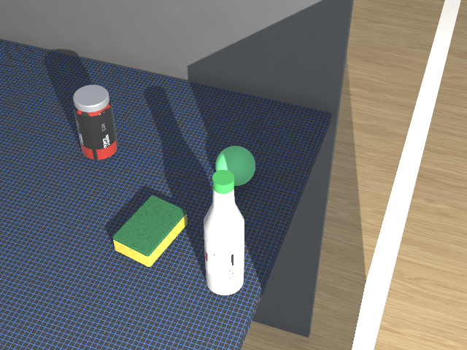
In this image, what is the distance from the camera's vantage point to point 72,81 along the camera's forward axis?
1.535 meters

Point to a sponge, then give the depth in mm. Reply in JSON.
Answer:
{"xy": [150, 230], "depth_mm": 1202}

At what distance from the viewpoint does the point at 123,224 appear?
3.975ft

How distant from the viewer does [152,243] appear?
1.182 m

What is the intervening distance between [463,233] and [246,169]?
126.3cm

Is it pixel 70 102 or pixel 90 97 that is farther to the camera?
pixel 70 102

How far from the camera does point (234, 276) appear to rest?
112.5 centimetres

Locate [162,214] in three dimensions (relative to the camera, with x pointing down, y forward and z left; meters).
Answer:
(0.065, 1.228, 0.118)

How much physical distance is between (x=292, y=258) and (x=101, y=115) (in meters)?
0.730

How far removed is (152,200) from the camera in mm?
1250

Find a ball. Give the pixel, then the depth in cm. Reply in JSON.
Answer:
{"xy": [236, 163], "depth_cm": 127.0}

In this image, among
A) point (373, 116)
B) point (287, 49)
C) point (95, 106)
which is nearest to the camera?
point (95, 106)

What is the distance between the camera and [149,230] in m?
1.203

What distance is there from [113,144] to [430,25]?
7.016ft

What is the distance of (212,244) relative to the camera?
107.2cm

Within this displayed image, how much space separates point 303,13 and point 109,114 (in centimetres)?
39.4

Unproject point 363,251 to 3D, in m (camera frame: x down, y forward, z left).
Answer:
(0.236, 2.261, -0.397)

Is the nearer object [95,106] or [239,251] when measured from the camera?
[239,251]

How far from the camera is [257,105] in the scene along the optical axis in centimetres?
147.9
